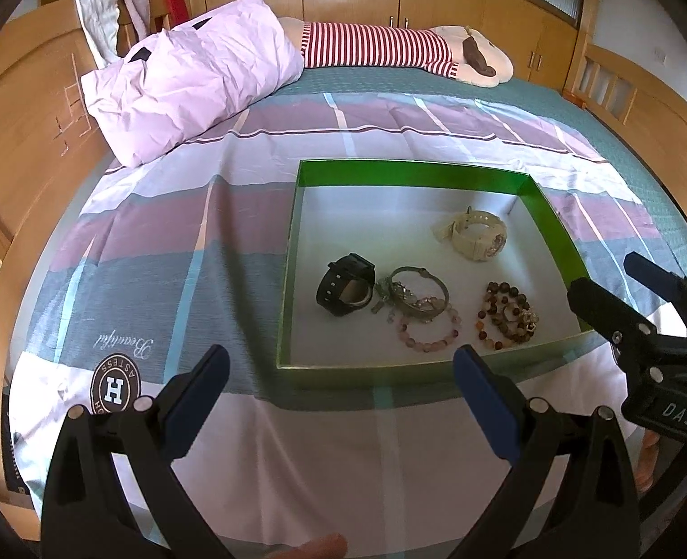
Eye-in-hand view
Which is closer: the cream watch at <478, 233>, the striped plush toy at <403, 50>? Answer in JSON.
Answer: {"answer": "cream watch"}
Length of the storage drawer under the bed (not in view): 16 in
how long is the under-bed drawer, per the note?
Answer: The under-bed drawer is 16 in long.
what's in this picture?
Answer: A bed with a checked sheet, a pale pink pillow and a striped plush toy, with an open box of watches and bracelets in the middle and black gripper arms in the foreground.
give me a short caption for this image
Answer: A green-edged box of watches and bracelets sits on a bed in front of black gripper jaws.
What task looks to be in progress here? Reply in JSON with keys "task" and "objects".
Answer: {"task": "picking up or sorting wrist accessories in an open box", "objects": ["watches", "bracelets", "box"]}
